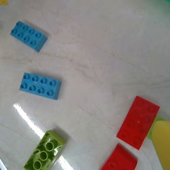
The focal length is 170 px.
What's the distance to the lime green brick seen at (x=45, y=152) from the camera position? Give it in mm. 245 mm
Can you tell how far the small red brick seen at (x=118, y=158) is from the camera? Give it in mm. 221 mm
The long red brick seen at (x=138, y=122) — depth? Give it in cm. 22 cm
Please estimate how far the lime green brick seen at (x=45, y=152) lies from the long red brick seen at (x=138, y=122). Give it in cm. 14 cm
